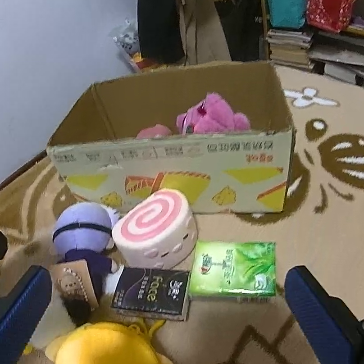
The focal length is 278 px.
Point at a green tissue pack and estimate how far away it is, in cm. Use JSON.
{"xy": [235, 267], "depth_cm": 22.6}
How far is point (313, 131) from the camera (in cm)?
36.1
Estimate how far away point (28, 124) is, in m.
1.08
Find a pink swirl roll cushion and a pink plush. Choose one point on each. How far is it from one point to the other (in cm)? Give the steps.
Pink swirl roll cushion: at (156, 234), depth ~ 23.9 cm
Pink plush: at (212, 116), depth ~ 23.2 cm
Offset across the image ~ 11.2 cm
Depth offset = 23.9 - 23.2 = 0.7 cm
Total distance = sqrt(offset across the image**2 + depth offset**2) = sqrt(11.2**2 + 0.7**2) = 11.2 cm
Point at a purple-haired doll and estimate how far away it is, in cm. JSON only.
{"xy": [84, 238], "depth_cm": 26.6}
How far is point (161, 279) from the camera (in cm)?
23.9
